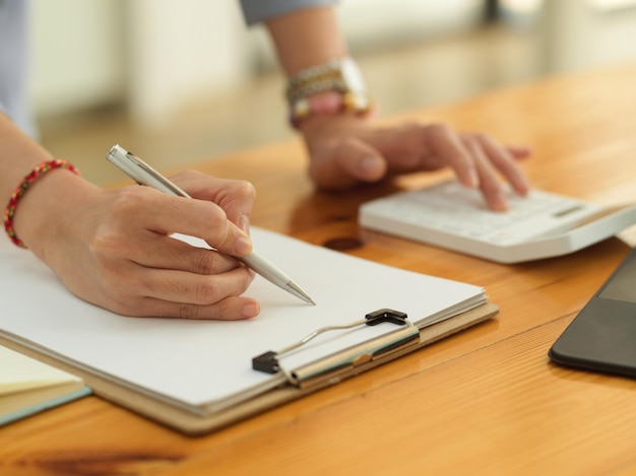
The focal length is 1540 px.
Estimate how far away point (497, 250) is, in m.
0.86
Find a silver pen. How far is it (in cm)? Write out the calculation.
Pixel: (171, 188)
Opposite edges: (112, 147), (313, 303)
Apparent size = sqrt((313 - 112)**2 + (303 - 147)**2) = 254 px
Physical size ~ 12.8 cm
Distance = focal length * physical size / apparent size = 1540 * 12.8 / 254 = 77.6 cm
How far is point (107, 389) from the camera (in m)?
0.70
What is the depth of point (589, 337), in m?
0.73
